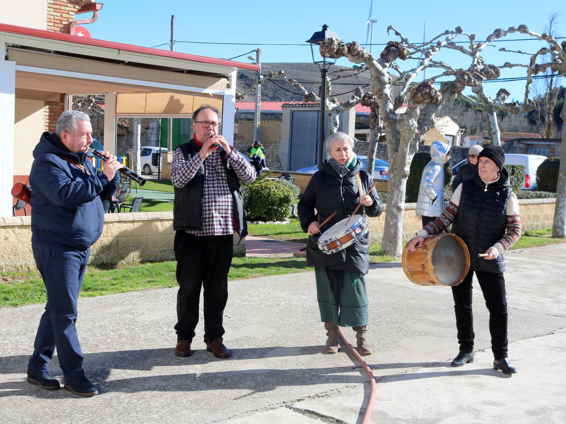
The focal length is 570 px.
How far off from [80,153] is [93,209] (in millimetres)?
374

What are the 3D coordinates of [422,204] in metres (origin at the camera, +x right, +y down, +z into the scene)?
(1.90, -0.10, 7.82)

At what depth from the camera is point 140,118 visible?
20.7 meters

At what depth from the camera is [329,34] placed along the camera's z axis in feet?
32.7

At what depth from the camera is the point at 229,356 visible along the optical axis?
14.7 ft

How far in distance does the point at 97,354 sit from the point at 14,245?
10.1ft

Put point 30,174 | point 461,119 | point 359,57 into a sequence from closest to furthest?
point 30,174, point 359,57, point 461,119

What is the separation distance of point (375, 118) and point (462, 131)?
37177 mm

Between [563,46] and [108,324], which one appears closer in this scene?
[108,324]

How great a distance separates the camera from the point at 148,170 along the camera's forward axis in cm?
3040

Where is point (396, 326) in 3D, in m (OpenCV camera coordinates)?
(1.09, 1.10, 5.53)

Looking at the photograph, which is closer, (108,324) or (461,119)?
(108,324)

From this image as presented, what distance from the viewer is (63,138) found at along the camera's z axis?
143 inches

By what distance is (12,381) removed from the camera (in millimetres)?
3878

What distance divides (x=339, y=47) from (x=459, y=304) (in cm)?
588

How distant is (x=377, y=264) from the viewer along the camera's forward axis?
879 cm

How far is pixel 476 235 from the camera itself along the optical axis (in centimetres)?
436

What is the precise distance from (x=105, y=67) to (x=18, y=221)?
3164 mm

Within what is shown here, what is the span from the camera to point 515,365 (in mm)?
4501

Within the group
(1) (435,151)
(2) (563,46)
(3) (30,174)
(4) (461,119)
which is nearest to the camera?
(3) (30,174)

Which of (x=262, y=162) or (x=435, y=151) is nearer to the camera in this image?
(x=262, y=162)

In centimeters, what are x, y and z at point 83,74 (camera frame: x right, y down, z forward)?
(-298, -205, 860)

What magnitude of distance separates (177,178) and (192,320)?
1.13 metres
